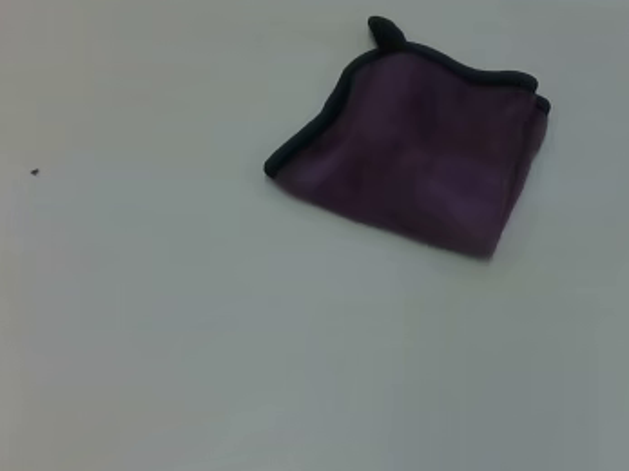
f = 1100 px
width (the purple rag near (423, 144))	12 centimeters.
